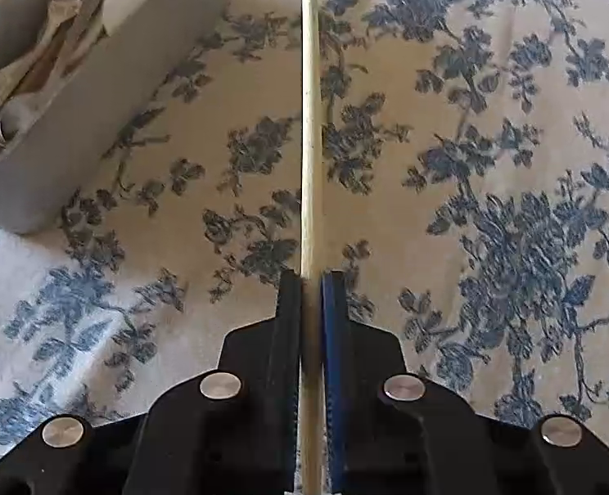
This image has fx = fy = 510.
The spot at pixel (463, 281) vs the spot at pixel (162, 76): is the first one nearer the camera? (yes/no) Yes.
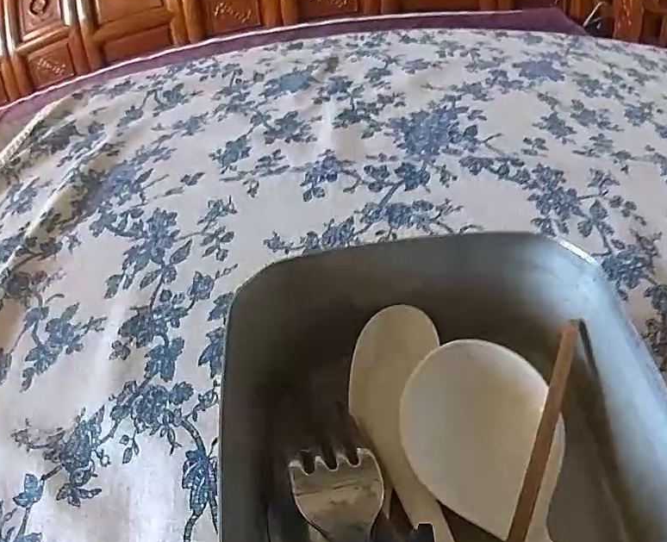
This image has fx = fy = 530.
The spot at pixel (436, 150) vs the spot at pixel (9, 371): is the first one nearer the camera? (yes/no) No.
